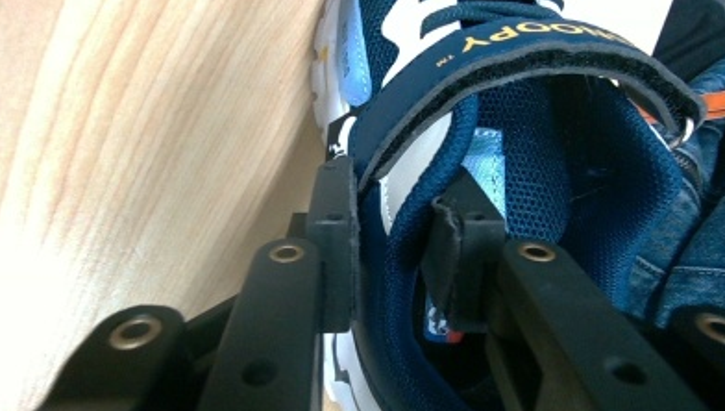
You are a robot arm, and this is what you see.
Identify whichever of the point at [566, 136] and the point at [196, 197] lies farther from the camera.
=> the point at [196, 197]
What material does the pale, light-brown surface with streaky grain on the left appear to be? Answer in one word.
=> Wood
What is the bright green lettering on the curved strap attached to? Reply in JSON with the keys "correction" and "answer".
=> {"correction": "The lettering is yellow, not green.", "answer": "a shoe"}
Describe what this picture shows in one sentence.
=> A black gripper's jaws are around the edge of a navy shoe with a yellow-lettered strap, beside a light wood-grain surface and some denim.
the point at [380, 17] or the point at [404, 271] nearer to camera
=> the point at [404, 271]
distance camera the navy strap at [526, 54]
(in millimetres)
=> 92 millimetres
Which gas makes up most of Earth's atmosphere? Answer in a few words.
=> Nitrogen gas
